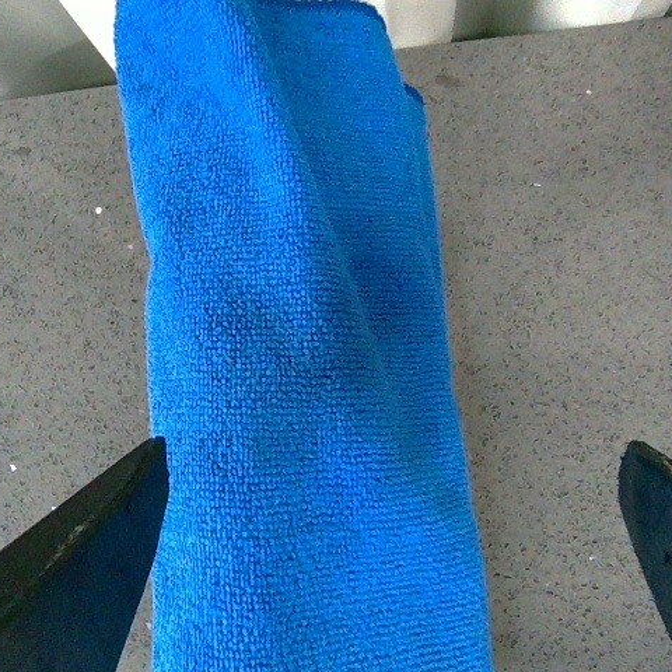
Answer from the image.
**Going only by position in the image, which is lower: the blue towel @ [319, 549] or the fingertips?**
the blue towel @ [319, 549]

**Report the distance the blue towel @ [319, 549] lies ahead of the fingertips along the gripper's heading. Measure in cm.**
2.8cm

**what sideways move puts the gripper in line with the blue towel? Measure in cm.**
1.4cm left

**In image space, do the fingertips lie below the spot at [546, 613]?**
no

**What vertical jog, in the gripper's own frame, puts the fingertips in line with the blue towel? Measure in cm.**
5.7cm down

